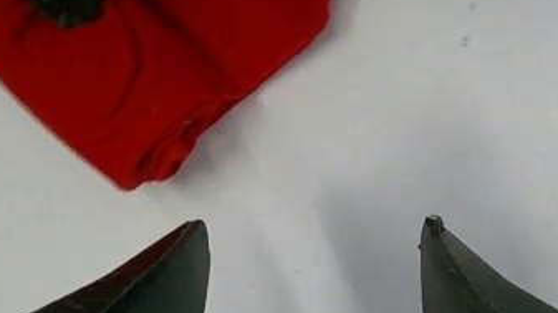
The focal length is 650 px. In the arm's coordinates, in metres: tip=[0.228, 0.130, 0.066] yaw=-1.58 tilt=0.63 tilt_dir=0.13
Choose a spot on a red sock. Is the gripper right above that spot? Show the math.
Red sock: pixel (172, 12)
Going straight down, the gripper lands at: (339, 170)
Gap right in the picture: about -0.046 m
Gap up in the picture: about 0.050 m
Picture right, in the arm's axes = (cos(yaw), sin(yaw)) = (cos(-1.58), sin(-1.58)) = (-0.009, -1.000)
Picture up, in the arm's axes = (-sin(yaw), cos(yaw)) = (1.000, -0.009)
Move = gap right * picture right + gap up * picture up = -0.046 * (-0.009, -1.000) + 0.050 * (1.000, -0.009) = (0.050, 0.046) m
New position = tip + move = (0.228, 0.130) + (0.050, 0.046) = (0.278, 0.176) m
Length of the move = sqrt(0.050^2 + 0.046^2) = 0.068 m
Lined up (within 0.02 m)? 0.068 >= 0.02, so no
